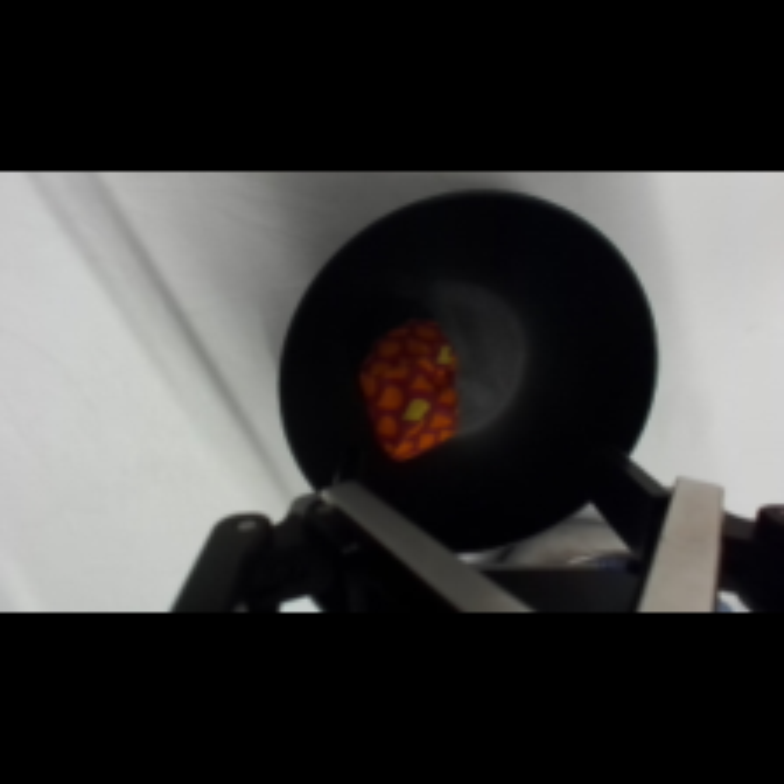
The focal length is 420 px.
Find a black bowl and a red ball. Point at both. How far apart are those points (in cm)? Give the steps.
Black bowl: pixel (579, 316), depth ≈ 21.8 cm
Red ball: pixel (411, 390), depth ≈ 23.1 cm
Offset in the image plane ≈ 9.4 cm
Depth offset = 23.1 - 21.8 = 1.3 cm
Straight-line distance = sqrt(offset in the image plane^2 + depth offset^2) = sqrt(9.4^2 + 1.3^2) = 9.5 cm
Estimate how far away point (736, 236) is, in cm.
24.1
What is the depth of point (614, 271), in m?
0.185
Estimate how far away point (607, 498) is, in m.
0.135
